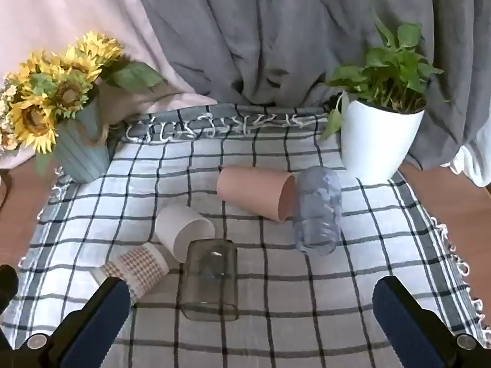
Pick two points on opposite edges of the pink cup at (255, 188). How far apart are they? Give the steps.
Real size ≈ 6.6 cm
Edges: (252, 213), (259, 168)
Size in pixels = sqrt((259 - 252)^2 + (213 - 168)^2) = 46 px
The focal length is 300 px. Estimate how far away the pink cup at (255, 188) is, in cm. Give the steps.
Distance = focal length * real size / size in pixels = 300 * 6.6 / 46 = 43.0 cm
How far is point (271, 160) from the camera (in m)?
0.552
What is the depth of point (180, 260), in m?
0.380
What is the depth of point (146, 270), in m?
0.347
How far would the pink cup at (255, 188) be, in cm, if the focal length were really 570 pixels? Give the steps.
Distance = focal length * real size / size in pixels = 570 * 6.6 / 46 = 81.8 cm
